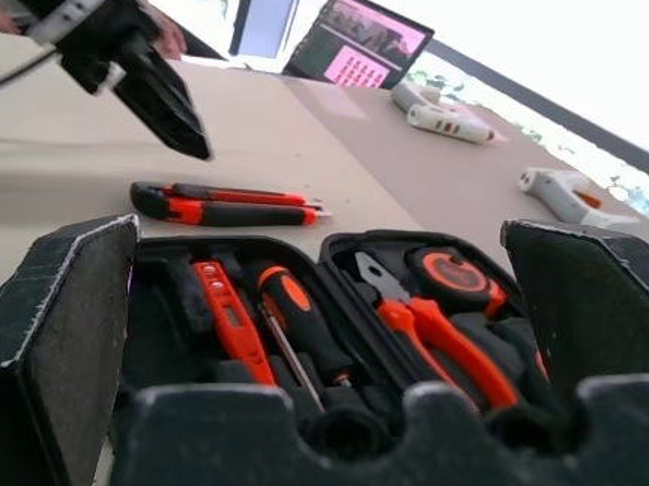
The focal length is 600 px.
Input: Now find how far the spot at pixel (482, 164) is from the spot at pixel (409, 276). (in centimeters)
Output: 36.9 centimeters.
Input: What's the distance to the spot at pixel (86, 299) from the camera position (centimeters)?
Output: 7.5 centimeters.
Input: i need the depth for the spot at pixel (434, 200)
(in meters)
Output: 0.580 meters.
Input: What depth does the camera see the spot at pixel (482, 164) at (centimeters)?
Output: 71.7 centimeters.
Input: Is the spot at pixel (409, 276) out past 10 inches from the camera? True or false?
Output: True.
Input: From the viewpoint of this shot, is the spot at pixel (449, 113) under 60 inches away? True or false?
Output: True.
